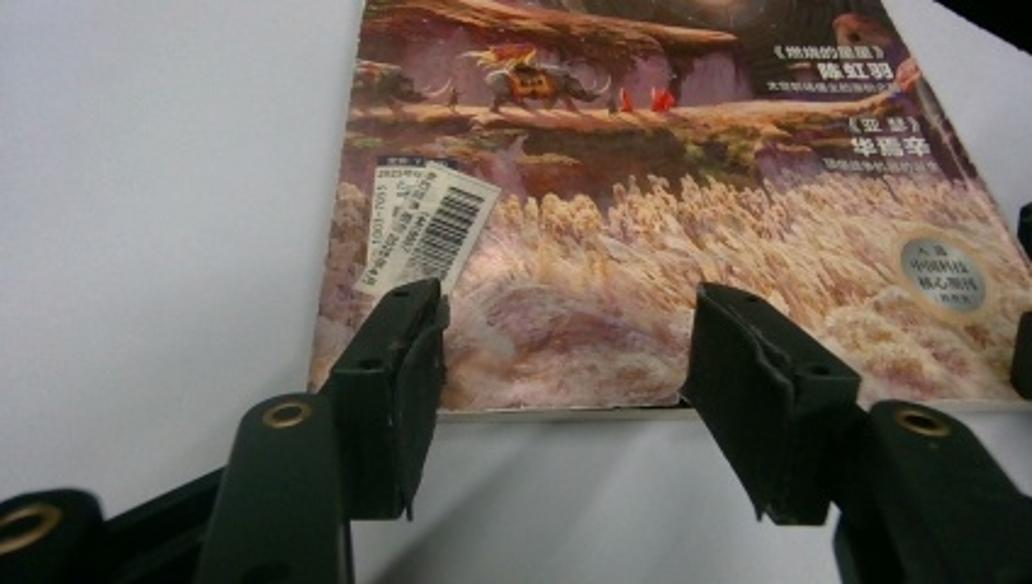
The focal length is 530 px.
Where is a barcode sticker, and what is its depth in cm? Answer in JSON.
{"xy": [427, 225], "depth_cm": 12.5}
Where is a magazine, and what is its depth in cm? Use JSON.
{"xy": [680, 183], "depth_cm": 14.6}
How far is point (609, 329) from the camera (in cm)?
12.0
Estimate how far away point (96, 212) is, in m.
0.121
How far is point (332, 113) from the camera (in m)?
0.148
